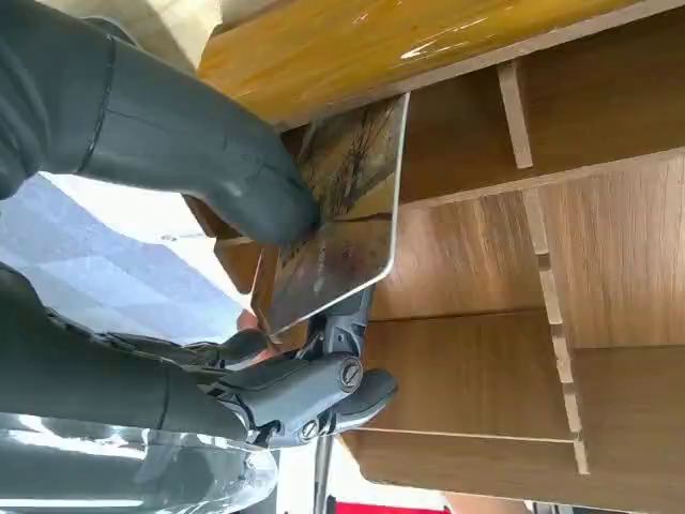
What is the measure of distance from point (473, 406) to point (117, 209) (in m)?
0.20

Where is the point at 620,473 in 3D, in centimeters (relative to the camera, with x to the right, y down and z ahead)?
(11.5, 9.0, 19.7)

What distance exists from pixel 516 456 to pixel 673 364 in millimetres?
80

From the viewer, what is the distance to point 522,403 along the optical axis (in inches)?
7.98

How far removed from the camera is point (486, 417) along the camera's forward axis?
20.6 centimetres

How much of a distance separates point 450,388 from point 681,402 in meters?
0.10

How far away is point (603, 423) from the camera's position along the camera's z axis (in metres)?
0.21

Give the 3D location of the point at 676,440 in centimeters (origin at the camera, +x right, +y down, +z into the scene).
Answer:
(13.7, 7.5, 19.5)

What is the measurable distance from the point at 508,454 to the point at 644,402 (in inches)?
2.46

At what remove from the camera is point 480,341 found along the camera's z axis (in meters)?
0.23

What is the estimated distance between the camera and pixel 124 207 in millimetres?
235

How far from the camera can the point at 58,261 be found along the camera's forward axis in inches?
86.54

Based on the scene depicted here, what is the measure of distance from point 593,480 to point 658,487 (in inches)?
0.89

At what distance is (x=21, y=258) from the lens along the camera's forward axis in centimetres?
219.4

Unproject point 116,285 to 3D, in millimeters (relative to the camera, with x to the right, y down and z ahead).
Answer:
(-1204, 151, 2388)

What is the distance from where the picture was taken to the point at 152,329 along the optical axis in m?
2.95

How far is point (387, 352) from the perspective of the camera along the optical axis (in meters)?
0.24
